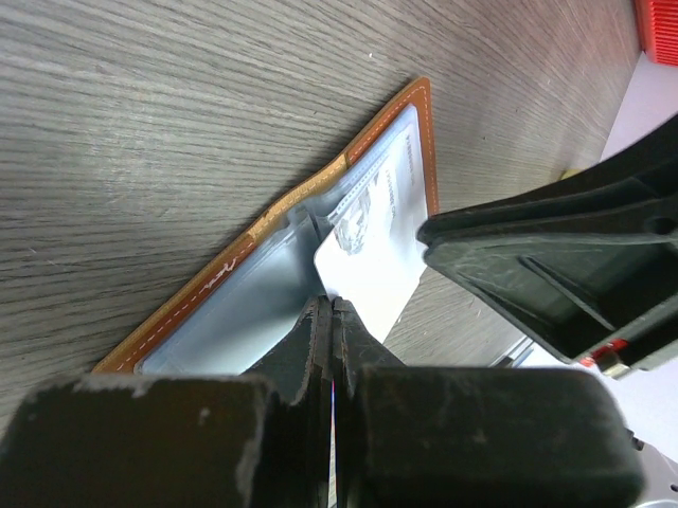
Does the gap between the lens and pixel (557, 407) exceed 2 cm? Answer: yes
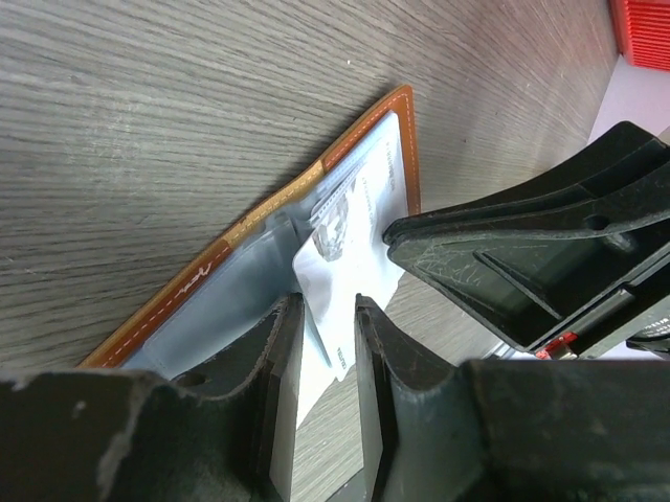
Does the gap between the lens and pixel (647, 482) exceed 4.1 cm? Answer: no
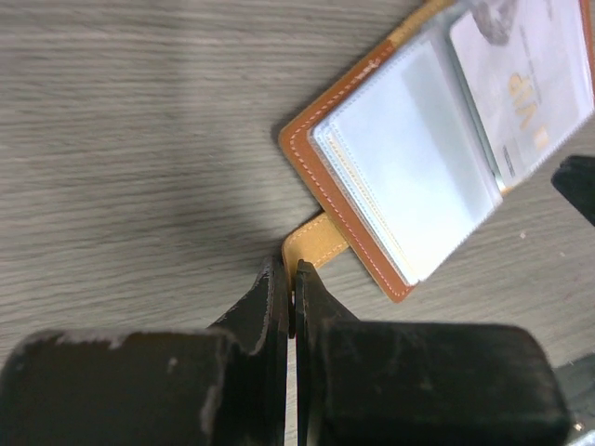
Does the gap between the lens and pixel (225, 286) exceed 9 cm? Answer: yes
